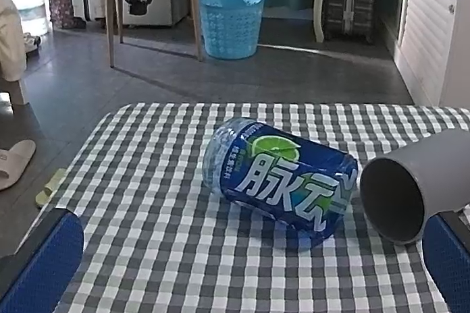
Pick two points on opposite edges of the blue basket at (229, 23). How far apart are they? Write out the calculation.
Actual size ≈ 31.2 cm
Edges: (201, 28), (260, 24)
Size in pixels = √((260 - 201)² + (28 - 24)²) = 59 px
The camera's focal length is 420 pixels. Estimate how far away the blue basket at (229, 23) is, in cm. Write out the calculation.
Depth = focal length × actual size / size in pixels = 420 × 31.2 / 59 = 222.1 cm
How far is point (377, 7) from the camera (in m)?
2.42
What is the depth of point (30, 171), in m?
1.21
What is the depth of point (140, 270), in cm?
27.6
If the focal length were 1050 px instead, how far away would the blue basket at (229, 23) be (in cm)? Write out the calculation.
Depth = focal length × actual size / size in pixels = 1050 × 31.2 / 59 = 555.3 cm
